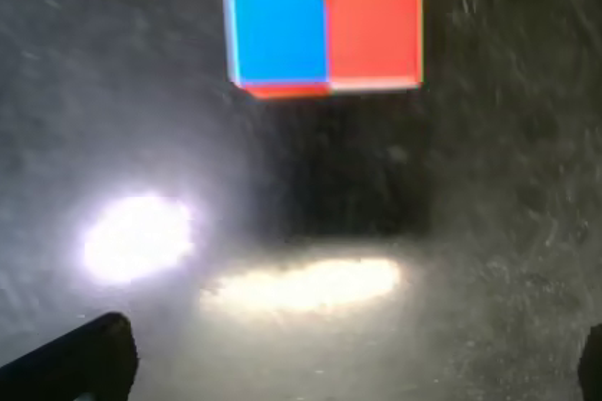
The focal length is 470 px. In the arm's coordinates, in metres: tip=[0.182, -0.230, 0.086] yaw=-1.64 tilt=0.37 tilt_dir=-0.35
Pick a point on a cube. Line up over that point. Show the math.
Cube: at (316, 6)
Spot straight below the gripper: (338, 232)
Gap right in the picture ≈ -0.009 m
Gap up in the picture ≈ 0.074 m
Picture right, in the arm's axes = (cos(yaw), sin(yaw)) = (cos(-1.64), sin(-1.64)) = (-0.069, -0.998)
Picture up, in the arm's axes = (-sin(yaw), cos(yaw)) = (0.998, -0.069)
Move = gap right * picture right + gap up * picture up = -0.009 * (-0.069, -0.998) + 0.074 * (0.998, -0.069) = (0.074, 0.004) m
Target = tip + move = (0.182, -0.230) + (0.074, 0.004) = (0.256, -0.226) m
Distance to move = sqrt(0.074^2 + 0.004^2) = 0.074 m
Lined up before moving (within 0.02 m)? 0.074 >= 0.02, so no
